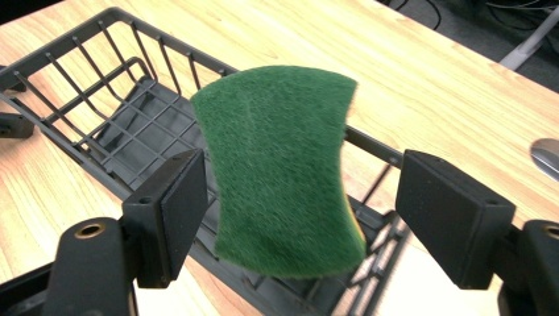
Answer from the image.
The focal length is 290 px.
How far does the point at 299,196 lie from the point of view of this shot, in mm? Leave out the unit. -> 128
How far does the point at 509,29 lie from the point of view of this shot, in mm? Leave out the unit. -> 1360
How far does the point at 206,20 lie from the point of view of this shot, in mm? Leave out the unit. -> 350
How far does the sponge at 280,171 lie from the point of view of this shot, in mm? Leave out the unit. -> 128
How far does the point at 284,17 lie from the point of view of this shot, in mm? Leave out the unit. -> 357
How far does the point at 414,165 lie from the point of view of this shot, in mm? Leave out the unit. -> 89
